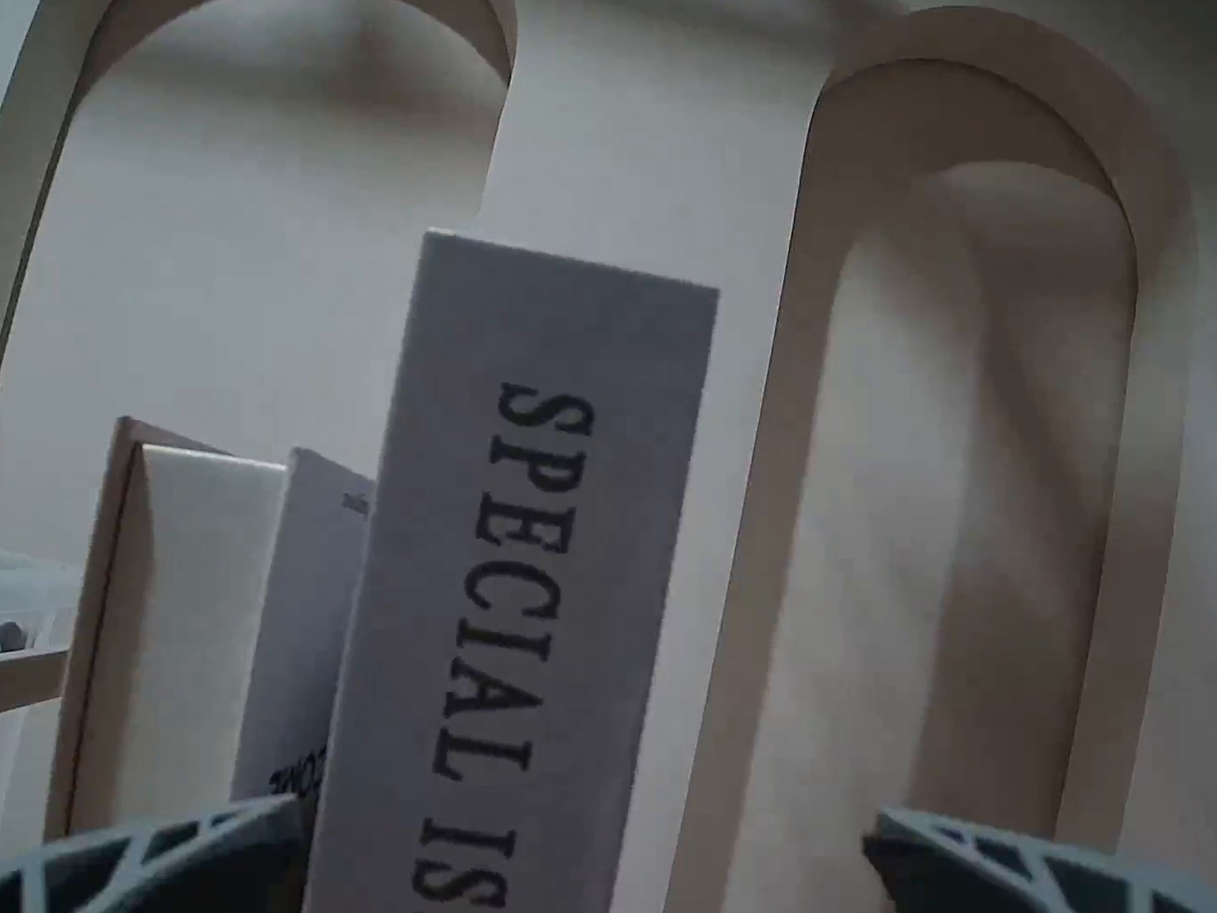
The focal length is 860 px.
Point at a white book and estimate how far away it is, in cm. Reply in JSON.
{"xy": [546, 392], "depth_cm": 11.4}
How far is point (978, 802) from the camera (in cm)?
159.4
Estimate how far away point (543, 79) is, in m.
1.327
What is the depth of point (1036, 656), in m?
1.610
